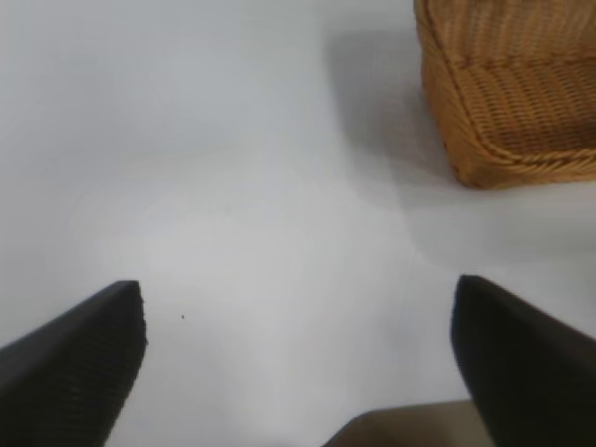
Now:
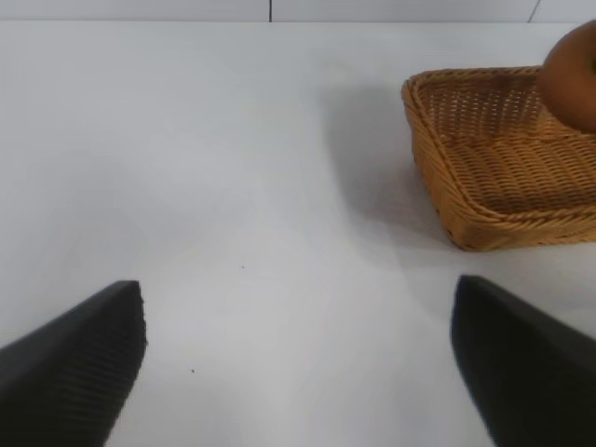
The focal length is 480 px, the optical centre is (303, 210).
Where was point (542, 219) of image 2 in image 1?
[560, 161]
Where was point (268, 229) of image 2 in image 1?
[260, 163]
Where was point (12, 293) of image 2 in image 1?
out of view
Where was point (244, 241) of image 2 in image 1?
[234, 177]
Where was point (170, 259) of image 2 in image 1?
[154, 196]
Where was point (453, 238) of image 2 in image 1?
[458, 176]
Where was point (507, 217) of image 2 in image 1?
[523, 159]
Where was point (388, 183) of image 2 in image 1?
[392, 111]
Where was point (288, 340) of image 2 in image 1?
[280, 285]
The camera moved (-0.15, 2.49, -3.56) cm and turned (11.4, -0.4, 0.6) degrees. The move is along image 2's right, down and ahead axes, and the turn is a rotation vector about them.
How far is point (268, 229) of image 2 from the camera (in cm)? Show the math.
Same point in image 1: (260, 163)
Lens distortion: small
Without the rotation = (260, 163) rotated by (-11.4, 0.4, -0.6) degrees = (263, 259)
Disparity in y = 259 − 229 = 30 px
Pixels from centre = 259 − 210 = 49 px
Depth = (focal length × move down − pixels from centre × move ahead) ÷ disparity = (480 × 2.49 − 49 × (-3.56)) ÷ 30 = (1195.2 − (-174.44)) ÷ 30 = 1369.64 ÷ 30 = 45.7 cm
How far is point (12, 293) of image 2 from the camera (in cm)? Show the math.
Same point in image 1: out of view, so can't triangulate
Depth ≈ 39.4 cm
